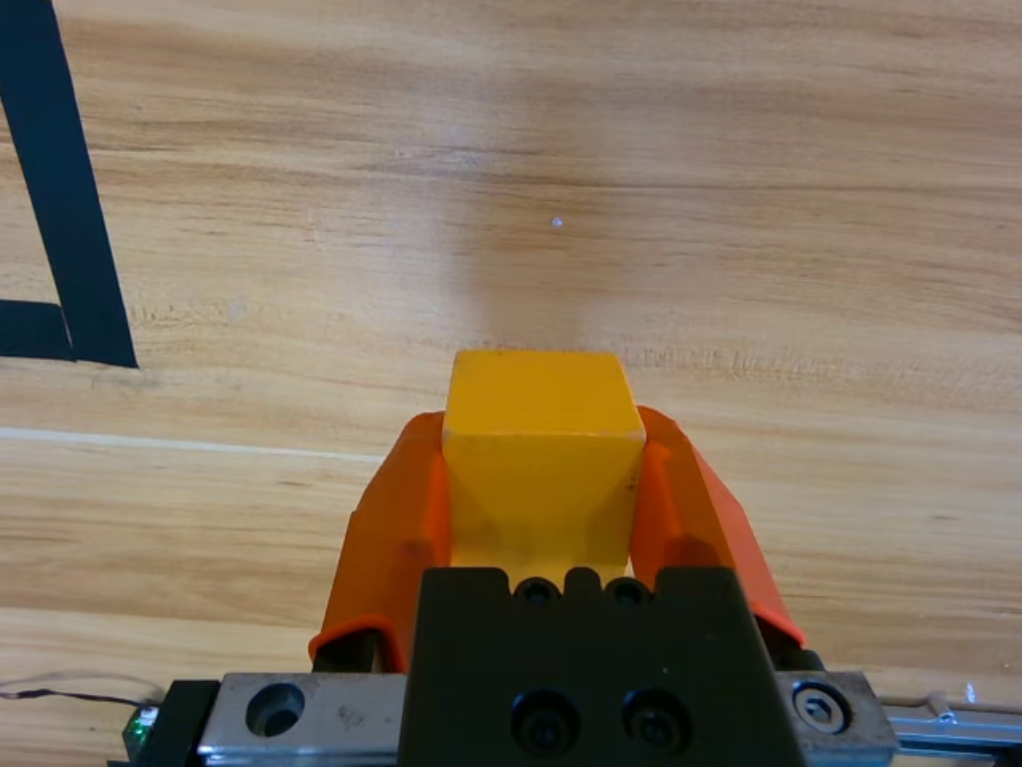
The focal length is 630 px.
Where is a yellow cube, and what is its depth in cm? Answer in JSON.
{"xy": [545, 435], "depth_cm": 12.2}
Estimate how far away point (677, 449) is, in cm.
12.3
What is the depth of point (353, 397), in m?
0.21
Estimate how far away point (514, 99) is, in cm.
16.2
